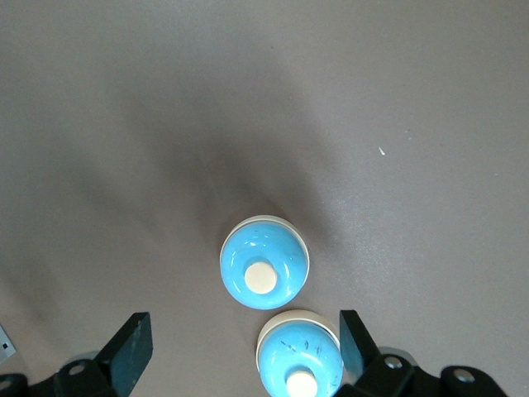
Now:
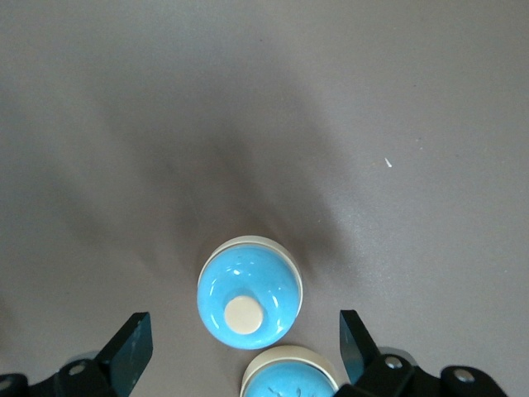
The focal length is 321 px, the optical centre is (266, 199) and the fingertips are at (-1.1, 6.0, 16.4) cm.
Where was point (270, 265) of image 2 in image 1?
[282, 239]
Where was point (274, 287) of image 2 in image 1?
[285, 256]
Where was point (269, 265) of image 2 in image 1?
[281, 239]
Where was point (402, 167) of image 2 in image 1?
[394, 155]
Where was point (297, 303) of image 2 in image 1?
[305, 270]
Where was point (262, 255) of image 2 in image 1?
[275, 230]
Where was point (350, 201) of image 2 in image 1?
[350, 184]
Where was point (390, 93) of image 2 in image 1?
[383, 91]
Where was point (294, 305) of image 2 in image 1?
[302, 272]
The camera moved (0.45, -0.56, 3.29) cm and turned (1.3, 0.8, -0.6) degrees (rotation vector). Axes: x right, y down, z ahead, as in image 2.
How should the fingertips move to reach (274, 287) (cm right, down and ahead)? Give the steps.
Match in image 1: (285, 256)
Lens distortion: small
Corrected for the turn = (285, 256) rotated by (-1.3, -0.8, 0.6) degrees = (280, 264)
Shift in y = 264 - 287 = -23 px
Pixels from centre = 264 - 199 = 65 px
Depth = (focal length × move down - pixels from centre × move ahead) / shift = (321 × (-0.56) - 65 × 3.29) / (-23) = (-179.76 - 213.85) / (-23) = -393.61 / (-23) = 17.1 cm
Right of the camera = (x - centre x) × depth / focal length = (274 - 266) × 17.1 / 321 = 0.4 cm
Down from the camera = (y - centre y) × depth / focal length = (287 - 199) × 17.1 / 321 = 4.7 cm
Offset = (right, down, depth) - fingertips = (0.4, 4.7, 17.1) - (-1.1, 6.0, 16.4) = (1.5, -1.3, 0.7) cm
Between the fingers? maybe
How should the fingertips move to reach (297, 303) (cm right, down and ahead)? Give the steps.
Match in image 1: (305, 270)
Lens distortion: small
Corrected for the turn = (305, 270) rotated by (-1.3, -0.8, 0.6) degrees = (300, 278)
Shift in y = 278 - 303 = -25 px
Pixels from centre = 278 - 199 = 79 px
Depth = (focal length × move down - pixels from centre × move ahead) / shift = (321 × (-0.56) - 79 × 3.29) / (-25) = (-179.76 - 259.91) / (-25) = -439.67 / (-25) = 17.6 cm
Right of the camera = (x - centre x) × depth / focal length = (297 - 266) × 17.6 / 321 = 1.7 cm
Down from the camera = (y - centre y) × depth / focal length = (303 - 199) × 17.6 / 321 = 5.7 cm
Offset = (right, down, depth) - fingertips = (1.7, 5.7, 17.6) - (-1.1, 6.0, 16.4) = (2.8, -0.3, 1.2) cm
Between the fingers? maybe
